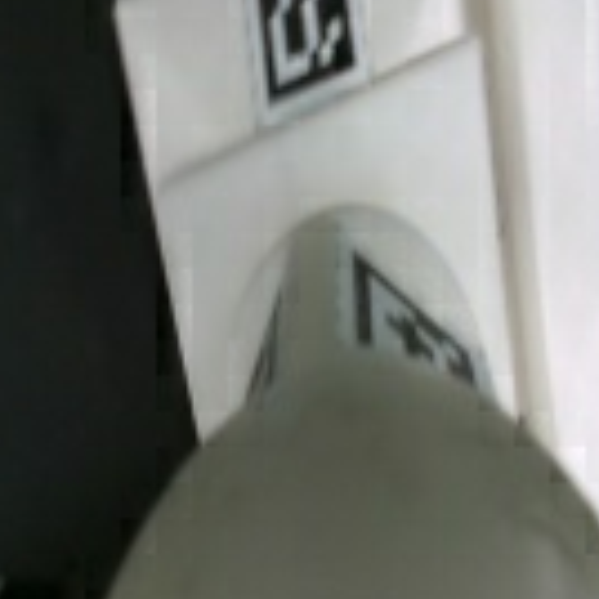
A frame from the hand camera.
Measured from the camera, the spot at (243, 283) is 12.2 centimetres away.
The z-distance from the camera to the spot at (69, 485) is 19.3 centimetres.
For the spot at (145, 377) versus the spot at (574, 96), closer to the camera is the spot at (574, 96).
